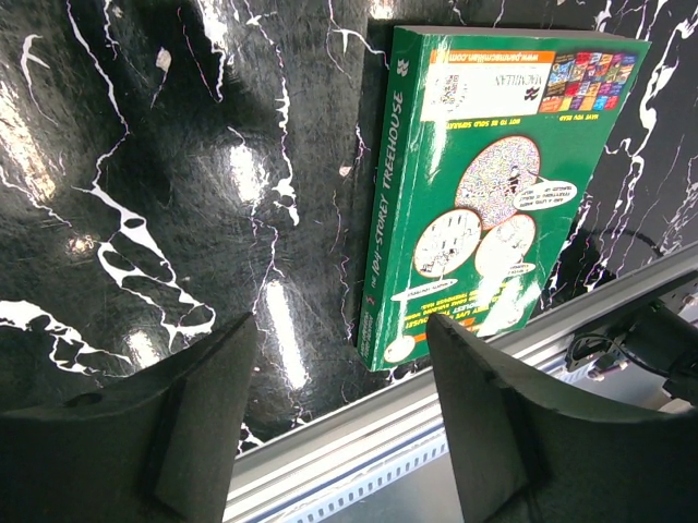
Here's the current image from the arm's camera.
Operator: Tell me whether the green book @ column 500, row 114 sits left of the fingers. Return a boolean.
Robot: false
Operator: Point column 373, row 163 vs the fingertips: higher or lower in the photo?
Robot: higher
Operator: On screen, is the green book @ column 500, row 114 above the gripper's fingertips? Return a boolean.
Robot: true
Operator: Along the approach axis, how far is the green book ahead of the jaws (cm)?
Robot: 10 cm
